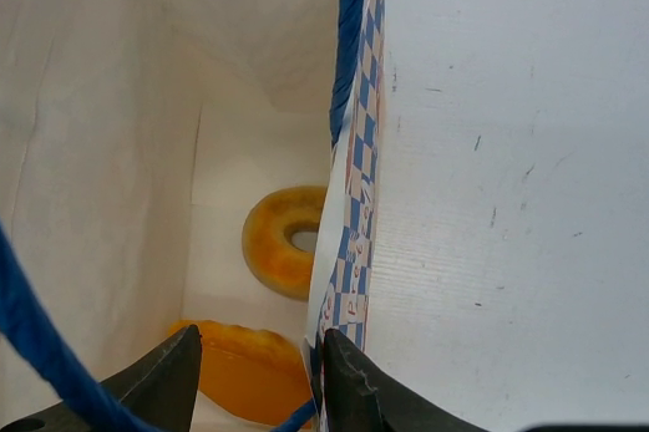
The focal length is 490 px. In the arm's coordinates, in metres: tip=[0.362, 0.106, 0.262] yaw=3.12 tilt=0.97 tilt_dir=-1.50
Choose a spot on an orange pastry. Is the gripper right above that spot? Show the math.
Orange pastry: pixel (253, 376)
Spot straight below the gripper: (312, 328)
Error right in the image ≈ -0.041 m
Error up in the image ≈ -0.036 m
Image right, in the arm's axes = (cos(yaw), sin(yaw)) = (cos(3.12), sin(3.12)) = (-1.000, 0.022)
Image up, in the arm's axes = (-sin(yaw), cos(yaw)) = (-0.022, -1.000)
Move = error right × image right + error up × image up = -0.041 × (-1.000, 0.022) + (-0.036) × (-0.022, -1.000) = (0.042, 0.035) m
Goal = tip + move = (0.362, 0.106) + (0.042, 0.035) = (0.404, 0.141) m
Distance to move = √(0.042² + 0.035²) = 0.055 m
Lined up (within 0.02 m)? 0.055 ≥ 0.02, so no
